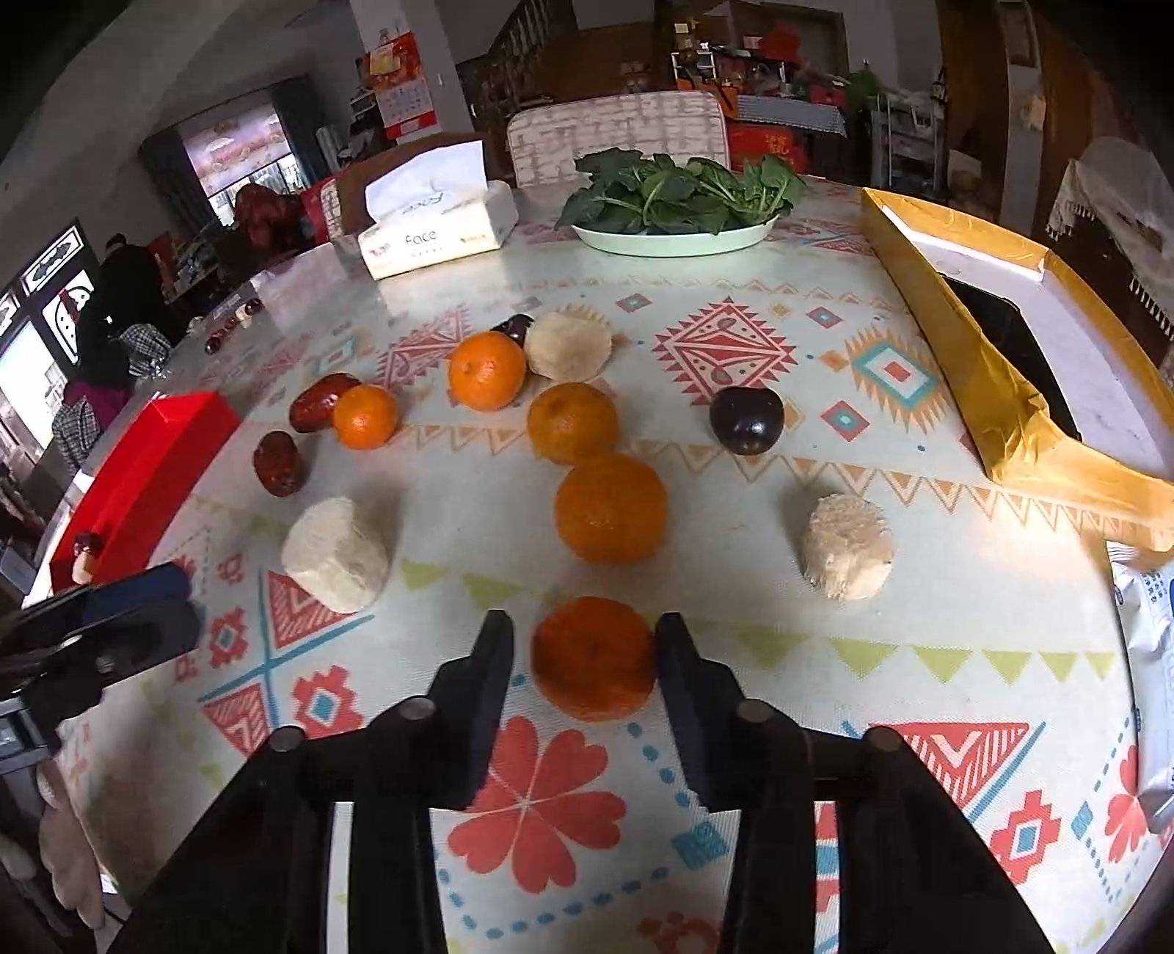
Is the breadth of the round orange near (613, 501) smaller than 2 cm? No.
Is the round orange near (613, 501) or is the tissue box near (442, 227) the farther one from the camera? The tissue box.
